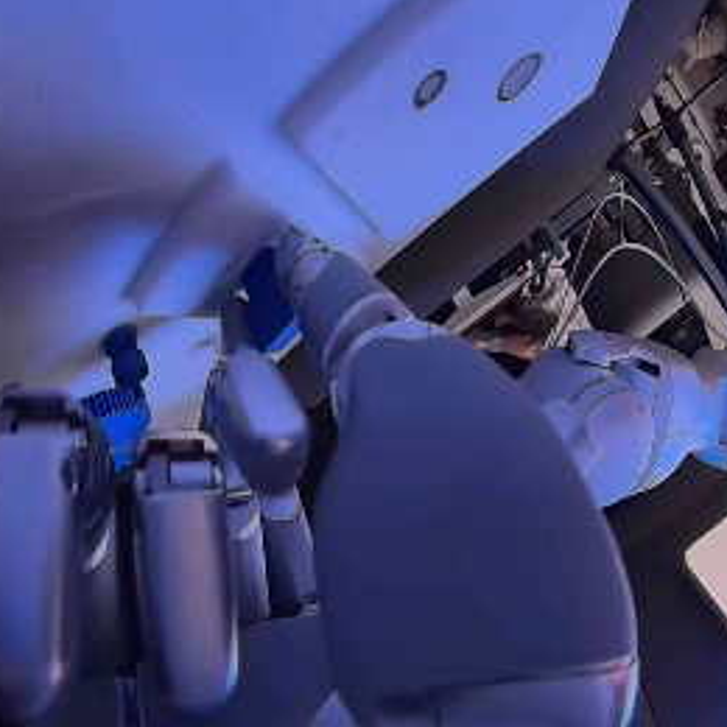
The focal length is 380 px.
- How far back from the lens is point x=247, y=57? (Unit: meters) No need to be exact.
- Around 0.07 meters.
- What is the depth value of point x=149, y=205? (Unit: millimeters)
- Around 87 millimeters.
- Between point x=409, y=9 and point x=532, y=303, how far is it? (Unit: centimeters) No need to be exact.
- Around 156 centimeters.
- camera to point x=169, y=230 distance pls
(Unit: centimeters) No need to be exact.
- Around 10 centimeters.
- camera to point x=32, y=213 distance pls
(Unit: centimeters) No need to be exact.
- Around 6 centimeters.
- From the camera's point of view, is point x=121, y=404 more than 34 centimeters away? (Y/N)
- N.
